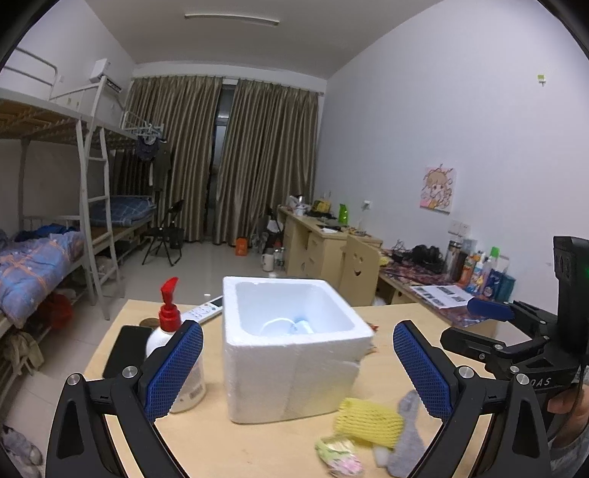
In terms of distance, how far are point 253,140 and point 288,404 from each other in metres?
3.64

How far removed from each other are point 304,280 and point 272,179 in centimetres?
339.8

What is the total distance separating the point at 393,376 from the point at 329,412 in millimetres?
170

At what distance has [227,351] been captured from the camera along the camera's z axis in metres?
0.21

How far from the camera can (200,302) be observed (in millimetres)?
1874

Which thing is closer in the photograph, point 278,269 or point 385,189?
point 385,189

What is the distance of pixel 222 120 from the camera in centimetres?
333.5

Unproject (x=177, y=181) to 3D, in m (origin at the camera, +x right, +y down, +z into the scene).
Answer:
(-1.799, -0.913, 3.243)

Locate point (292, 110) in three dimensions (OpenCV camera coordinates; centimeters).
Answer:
(-3.0, -211.5, 342.3)

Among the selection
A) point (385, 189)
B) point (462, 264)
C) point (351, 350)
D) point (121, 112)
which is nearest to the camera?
point (351, 350)

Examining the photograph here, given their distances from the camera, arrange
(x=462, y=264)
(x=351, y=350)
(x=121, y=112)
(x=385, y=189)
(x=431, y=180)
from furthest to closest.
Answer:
(x=121, y=112), (x=385, y=189), (x=431, y=180), (x=462, y=264), (x=351, y=350)

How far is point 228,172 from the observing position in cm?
341.0

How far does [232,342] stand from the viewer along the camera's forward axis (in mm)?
211

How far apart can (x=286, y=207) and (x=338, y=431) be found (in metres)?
3.21

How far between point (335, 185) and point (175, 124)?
2.62 meters

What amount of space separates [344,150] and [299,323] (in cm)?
278.4

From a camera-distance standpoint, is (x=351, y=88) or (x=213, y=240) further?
(x=213, y=240)

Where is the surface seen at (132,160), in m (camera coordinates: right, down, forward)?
(-2.563, -1.292, 2.930)

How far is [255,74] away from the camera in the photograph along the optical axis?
10.280 ft

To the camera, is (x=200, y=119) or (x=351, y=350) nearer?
(x=351, y=350)

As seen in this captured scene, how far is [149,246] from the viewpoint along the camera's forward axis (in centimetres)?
294.3

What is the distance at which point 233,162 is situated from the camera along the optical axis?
3.39 meters

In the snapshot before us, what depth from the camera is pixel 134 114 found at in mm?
2600
